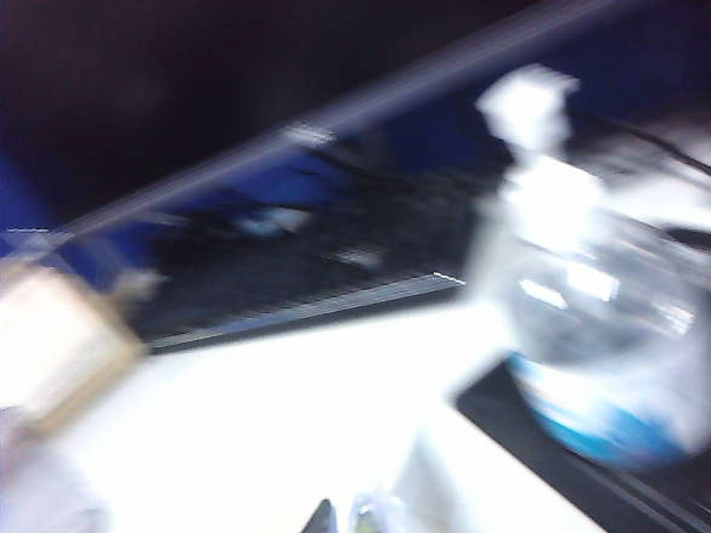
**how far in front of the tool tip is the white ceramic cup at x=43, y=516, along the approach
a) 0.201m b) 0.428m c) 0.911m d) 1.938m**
a) 0.201m

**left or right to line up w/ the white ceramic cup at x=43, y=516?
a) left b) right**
a) left

